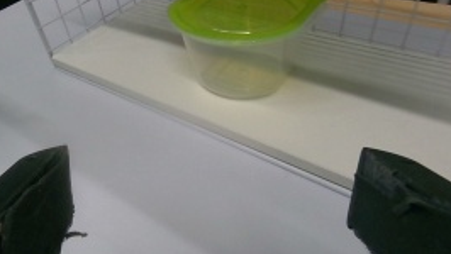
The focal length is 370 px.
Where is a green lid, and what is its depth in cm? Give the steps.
Position in the image: (243, 29)
Edges: (170, 8), (317, 8)
Span in pixels = 317 - 170 = 147 px
Physical span: about 10.5 cm
Depth = focal length * physical span / span in pixels = 370 * 10.5 / 147 = 26.4 cm
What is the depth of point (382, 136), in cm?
24.0
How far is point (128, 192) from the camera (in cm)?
25.7
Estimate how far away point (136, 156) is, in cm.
28.1
